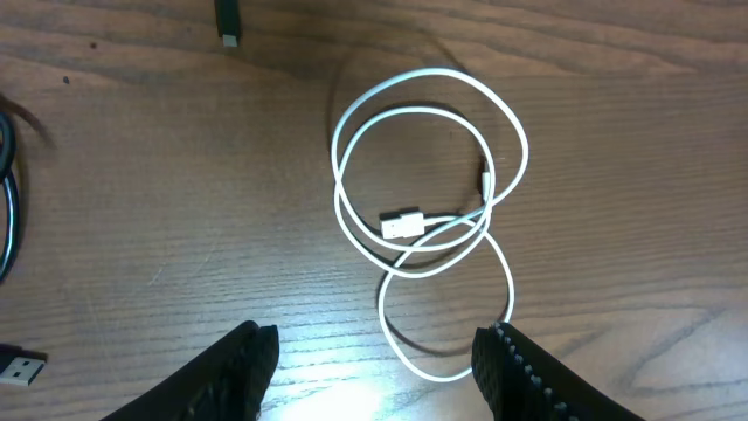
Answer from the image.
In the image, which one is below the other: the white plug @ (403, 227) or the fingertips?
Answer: the fingertips
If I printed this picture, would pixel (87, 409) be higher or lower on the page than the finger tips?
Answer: lower
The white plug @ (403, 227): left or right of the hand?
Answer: right
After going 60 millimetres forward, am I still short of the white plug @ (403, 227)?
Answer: yes
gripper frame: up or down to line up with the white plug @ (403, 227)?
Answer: down
